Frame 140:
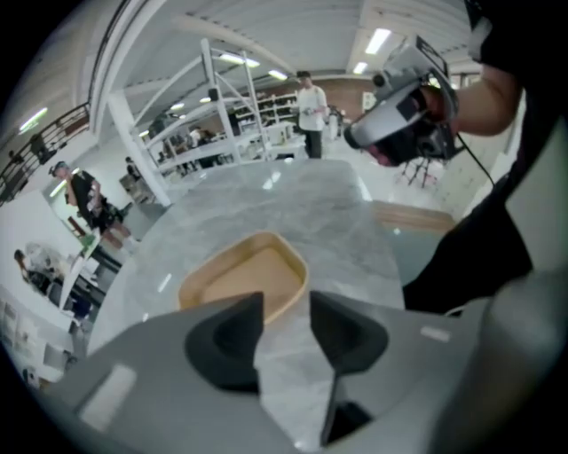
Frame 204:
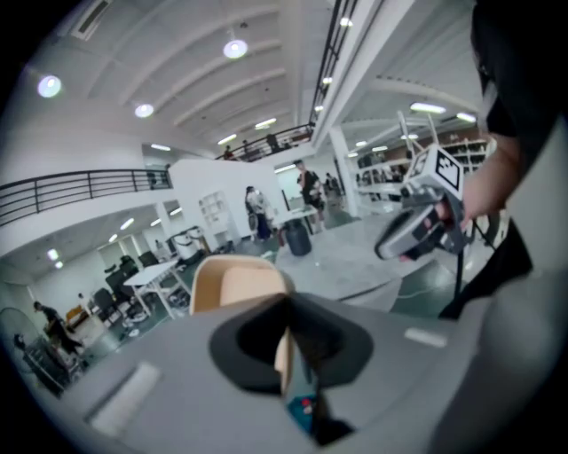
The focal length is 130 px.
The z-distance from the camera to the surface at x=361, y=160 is 2352 millimetres.
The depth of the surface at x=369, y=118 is 2831 millimetres.
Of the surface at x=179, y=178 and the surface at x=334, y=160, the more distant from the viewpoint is the surface at x=334, y=160.
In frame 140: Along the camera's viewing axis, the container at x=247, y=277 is 198 millimetres out.
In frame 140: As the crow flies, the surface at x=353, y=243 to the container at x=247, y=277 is 185 millimetres.
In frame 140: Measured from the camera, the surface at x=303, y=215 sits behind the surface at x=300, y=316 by 122 millimetres.
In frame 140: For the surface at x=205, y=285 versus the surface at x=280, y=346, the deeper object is the surface at x=205, y=285.
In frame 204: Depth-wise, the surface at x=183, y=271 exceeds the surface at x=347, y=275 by 2695 millimetres.
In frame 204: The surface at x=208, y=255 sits 4092 millimetres from the camera.
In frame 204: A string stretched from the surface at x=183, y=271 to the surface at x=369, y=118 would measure 6962 millimetres.
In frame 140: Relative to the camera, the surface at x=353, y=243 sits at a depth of 212 millimetres.
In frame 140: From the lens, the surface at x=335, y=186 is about 336 millimetres away.
